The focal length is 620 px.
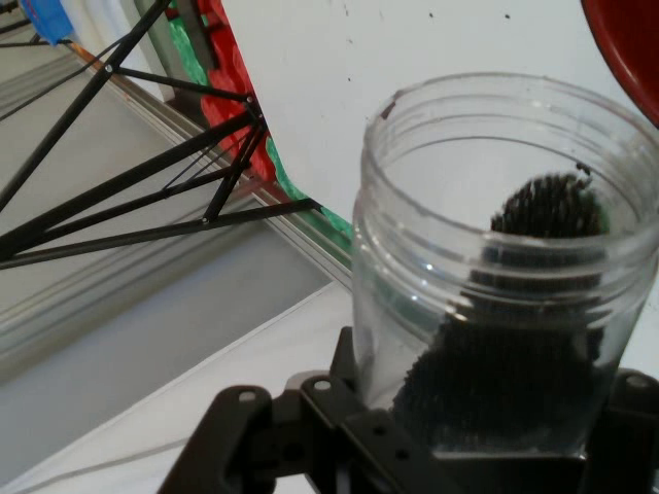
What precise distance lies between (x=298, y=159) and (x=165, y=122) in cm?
98.0

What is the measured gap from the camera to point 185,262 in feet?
3.712

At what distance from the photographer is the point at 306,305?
960mm

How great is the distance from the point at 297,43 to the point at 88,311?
0.690 m

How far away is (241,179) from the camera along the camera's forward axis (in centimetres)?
123.0

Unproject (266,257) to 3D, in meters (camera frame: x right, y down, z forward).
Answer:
(-0.110, 0.017, 1.101)

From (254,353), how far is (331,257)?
0.180 metres

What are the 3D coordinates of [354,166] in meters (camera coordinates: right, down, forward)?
(0.027, -0.084, 0.639)

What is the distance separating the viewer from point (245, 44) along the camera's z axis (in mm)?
736

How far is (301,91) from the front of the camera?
0.661m

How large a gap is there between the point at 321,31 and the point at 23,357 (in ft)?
2.665

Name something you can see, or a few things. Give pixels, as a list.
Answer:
- jar (505,267)

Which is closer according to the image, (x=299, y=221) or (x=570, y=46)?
(x=570, y=46)

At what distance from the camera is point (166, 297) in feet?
3.570

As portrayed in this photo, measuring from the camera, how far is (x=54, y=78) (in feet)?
8.501

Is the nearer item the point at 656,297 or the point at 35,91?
the point at 656,297

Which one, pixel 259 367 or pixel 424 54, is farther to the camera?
pixel 259 367

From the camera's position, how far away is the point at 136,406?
0.888 metres
